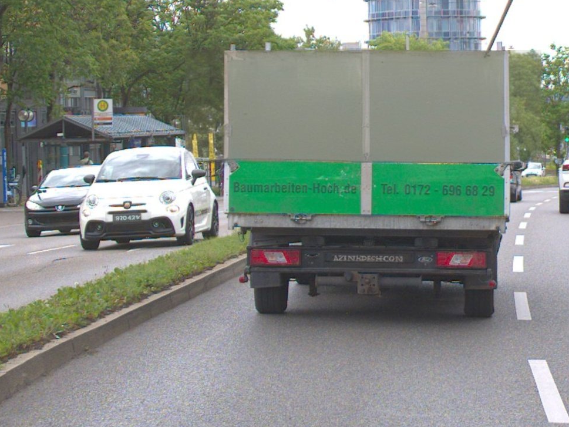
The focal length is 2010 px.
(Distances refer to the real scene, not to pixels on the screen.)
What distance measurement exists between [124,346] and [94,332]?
0.37 m

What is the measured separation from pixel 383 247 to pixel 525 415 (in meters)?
4.59

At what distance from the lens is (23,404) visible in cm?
1121

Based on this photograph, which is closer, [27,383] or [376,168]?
[27,383]

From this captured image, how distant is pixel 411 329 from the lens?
15.8 meters

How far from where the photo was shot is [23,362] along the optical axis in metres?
12.0

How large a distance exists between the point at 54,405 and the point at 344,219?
4102mm

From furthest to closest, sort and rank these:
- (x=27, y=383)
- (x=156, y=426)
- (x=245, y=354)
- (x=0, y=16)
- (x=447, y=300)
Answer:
(x=0, y=16) > (x=447, y=300) > (x=245, y=354) > (x=27, y=383) > (x=156, y=426)

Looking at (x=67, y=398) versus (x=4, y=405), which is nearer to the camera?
(x=4, y=405)

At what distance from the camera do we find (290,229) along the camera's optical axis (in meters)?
14.9

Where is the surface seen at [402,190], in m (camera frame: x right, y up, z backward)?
(0.87, 0.17, -14.76)

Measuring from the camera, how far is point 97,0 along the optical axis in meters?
69.6

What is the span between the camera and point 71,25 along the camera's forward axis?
70.2m

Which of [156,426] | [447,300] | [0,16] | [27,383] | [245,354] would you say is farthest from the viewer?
[0,16]

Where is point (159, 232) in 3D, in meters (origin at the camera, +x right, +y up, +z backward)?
(-1.83, -0.27, -29.67)

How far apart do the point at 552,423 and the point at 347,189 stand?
4363mm

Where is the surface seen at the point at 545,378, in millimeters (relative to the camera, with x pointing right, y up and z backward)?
(1639, -1031, -12621)

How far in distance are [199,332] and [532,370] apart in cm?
313

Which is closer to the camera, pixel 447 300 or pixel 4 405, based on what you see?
pixel 4 405

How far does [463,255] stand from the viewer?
1685 centimetres

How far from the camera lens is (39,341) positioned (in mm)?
12705

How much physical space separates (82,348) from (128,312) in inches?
89.6

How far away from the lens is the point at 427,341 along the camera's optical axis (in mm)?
14849
